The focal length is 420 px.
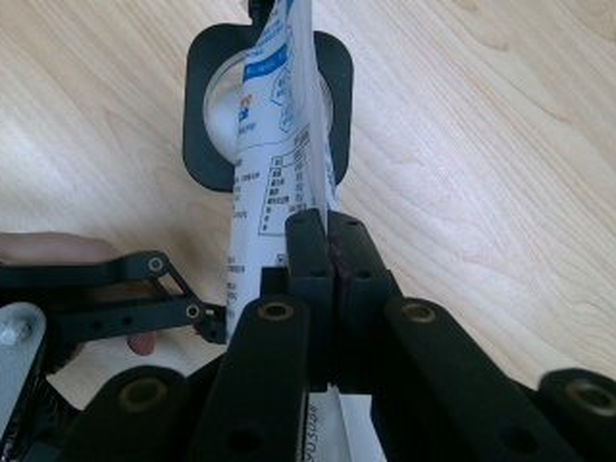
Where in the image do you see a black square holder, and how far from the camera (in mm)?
(199, 158), 180 mm

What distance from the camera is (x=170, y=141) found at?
25.7 cm

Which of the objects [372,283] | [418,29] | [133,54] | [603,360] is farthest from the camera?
[603,360]

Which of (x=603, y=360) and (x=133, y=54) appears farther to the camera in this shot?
(x=603, y=360)

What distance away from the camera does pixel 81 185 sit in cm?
25.0

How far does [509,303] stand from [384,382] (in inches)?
9.69

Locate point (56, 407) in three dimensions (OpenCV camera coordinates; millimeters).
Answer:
(-80, 56, 128)

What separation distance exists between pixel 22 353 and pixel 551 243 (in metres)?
0.307

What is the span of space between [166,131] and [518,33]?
24.0 cm

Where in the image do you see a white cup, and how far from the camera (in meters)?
(220, 99), 0.182 meters

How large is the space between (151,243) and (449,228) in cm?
19.3

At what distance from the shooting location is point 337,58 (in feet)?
0.612

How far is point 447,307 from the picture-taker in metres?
0.284

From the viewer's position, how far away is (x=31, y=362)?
0.294 feet

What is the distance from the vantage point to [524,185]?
288 millimetres

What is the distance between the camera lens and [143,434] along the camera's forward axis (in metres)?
0.049

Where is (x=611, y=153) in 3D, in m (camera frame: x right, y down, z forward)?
(0.207, -0.054, 0.296)

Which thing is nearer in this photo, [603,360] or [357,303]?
[357,303]

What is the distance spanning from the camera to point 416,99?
27.7 cm
